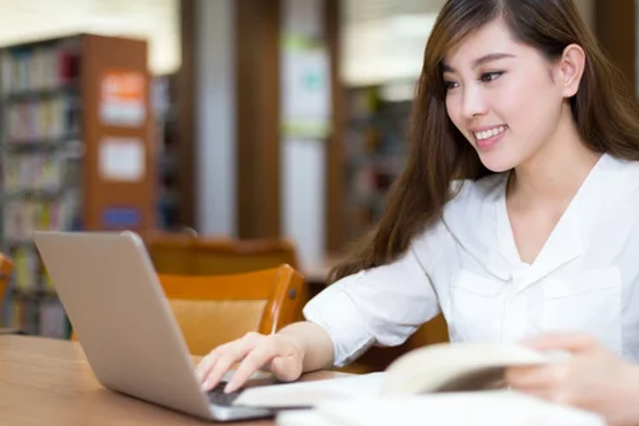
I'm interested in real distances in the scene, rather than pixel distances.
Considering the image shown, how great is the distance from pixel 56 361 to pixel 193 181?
19.1 feet

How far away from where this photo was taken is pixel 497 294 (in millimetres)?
1597

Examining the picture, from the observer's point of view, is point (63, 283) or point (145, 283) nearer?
point (145, 283)

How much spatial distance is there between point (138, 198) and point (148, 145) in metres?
0.35

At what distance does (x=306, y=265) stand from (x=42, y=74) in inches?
106

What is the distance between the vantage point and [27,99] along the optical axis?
669 centimetres

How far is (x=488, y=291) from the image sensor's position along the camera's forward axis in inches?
63.5

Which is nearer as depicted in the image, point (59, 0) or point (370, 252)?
point (370, 252)

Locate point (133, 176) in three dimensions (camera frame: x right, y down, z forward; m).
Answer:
(-1.16, -0.23, 6.25)

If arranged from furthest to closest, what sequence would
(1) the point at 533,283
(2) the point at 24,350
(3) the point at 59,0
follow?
(3) the point at 59,0, (2) the point at 24,350, (1) the point at 533,283

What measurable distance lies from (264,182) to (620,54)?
10.1 ft

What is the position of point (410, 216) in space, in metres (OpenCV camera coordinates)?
(0.16, 0.01, 1.77)

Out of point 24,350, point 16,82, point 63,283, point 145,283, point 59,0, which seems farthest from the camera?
point 59,0

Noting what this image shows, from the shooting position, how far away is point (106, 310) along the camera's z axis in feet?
3.94

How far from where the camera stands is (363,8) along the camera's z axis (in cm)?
1124

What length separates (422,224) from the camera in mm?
1758

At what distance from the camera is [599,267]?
1.54m

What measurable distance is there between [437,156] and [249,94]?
17.5ft

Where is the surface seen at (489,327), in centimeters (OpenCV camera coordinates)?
(27, 18, 159)

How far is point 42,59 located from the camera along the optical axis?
21.3 feet

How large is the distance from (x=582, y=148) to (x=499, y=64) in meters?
0.23

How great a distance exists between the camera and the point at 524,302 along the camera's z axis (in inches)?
61.0
